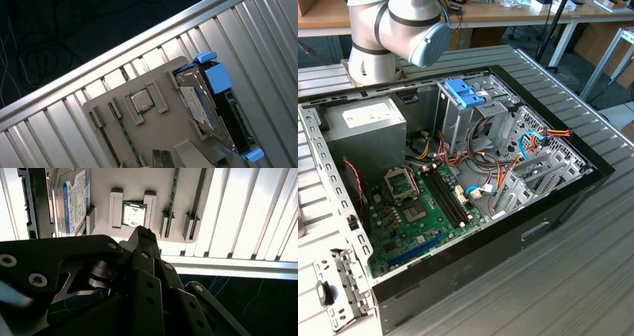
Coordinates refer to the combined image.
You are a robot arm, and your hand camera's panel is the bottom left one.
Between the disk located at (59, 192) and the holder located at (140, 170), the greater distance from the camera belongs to the holder.
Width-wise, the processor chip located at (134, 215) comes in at 33 millimeters.
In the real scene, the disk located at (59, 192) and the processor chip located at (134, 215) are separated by 148 millimeters, point to point.
